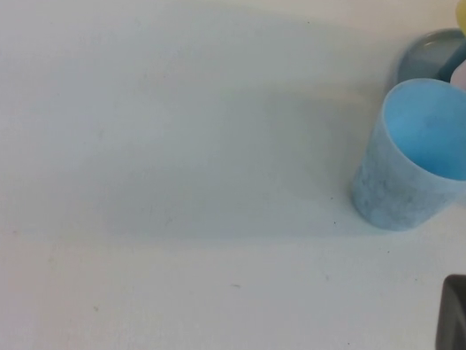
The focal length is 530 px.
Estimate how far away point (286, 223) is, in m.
0.372
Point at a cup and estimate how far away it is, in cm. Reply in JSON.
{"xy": [434, 145], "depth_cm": 37.4}
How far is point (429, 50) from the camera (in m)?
0.507
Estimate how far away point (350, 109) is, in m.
0.448
